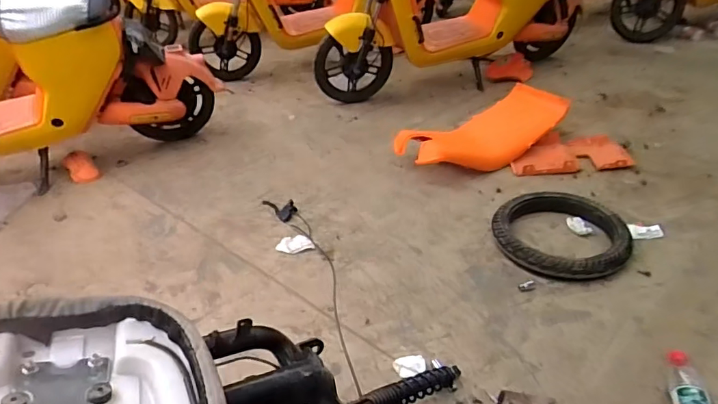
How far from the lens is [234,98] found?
91.96 inches

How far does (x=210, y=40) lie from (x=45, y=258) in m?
1.340

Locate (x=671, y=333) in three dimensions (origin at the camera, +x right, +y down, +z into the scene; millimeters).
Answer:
(673, 282, 1035)

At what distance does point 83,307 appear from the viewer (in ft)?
1.661

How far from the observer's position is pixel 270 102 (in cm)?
227.2

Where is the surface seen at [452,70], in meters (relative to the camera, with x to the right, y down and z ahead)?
(0.407, -0.575, 2.095)

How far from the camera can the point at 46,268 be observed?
142.6 cm

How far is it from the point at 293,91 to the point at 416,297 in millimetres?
1439

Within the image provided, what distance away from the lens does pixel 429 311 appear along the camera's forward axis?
1188 mm

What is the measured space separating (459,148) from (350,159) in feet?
1.291

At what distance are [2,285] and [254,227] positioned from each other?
72.4 cm

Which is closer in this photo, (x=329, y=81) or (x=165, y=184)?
(x=165, y=184)

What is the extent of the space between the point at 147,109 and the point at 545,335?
1.542 metres

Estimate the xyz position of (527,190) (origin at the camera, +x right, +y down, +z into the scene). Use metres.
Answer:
(0.514, -0.036, 1.463)

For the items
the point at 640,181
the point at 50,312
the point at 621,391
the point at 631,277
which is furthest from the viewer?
the point at 640,181

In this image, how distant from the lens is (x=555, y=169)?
1462 mm

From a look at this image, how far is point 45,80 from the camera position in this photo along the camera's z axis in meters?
1.664

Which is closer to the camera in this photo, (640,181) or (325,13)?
(640,181)

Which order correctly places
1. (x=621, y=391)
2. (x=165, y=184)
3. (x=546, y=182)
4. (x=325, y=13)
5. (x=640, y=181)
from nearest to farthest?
(x=621, y=391), (x=640, y=181), (x=546, y=182), (x=165, y=184), (x=325, y=13)

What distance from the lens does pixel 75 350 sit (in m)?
0.500

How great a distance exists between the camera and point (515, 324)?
1.118m

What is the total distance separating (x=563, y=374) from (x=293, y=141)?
1.284 meters

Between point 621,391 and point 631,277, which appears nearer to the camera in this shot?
point 621,391
